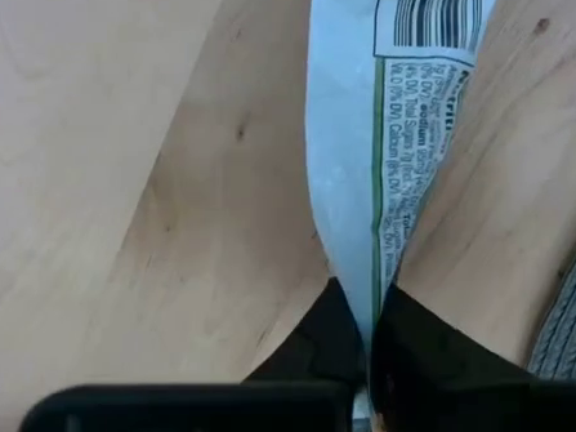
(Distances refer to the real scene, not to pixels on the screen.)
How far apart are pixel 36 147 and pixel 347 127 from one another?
0.08m

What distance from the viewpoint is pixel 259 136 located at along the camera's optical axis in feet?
0.35

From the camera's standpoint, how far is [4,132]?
11.0 cm

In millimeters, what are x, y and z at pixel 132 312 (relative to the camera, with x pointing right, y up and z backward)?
(-45, -28, -123)

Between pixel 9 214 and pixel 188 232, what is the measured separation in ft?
0.16

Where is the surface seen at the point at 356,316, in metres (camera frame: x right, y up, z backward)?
(0.014, -0.020, -0.083)

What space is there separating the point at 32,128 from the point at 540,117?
13.0 centimetres

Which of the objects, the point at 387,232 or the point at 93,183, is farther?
the point at 93,183

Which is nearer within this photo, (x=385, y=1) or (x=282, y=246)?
(x=385, y=1)

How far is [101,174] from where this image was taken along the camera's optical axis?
112mm

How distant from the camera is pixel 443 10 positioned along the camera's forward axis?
0.08 meters

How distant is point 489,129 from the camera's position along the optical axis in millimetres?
105

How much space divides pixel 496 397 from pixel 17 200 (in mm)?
121

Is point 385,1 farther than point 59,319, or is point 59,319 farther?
point 59,319

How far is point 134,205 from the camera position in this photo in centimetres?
11.4

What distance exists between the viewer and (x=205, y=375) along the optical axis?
12.8cm

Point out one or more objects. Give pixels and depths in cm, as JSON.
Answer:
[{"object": "silvery-blue granola bar", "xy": [406, 103], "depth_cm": 8.1}]

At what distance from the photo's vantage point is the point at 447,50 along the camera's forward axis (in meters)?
0.08
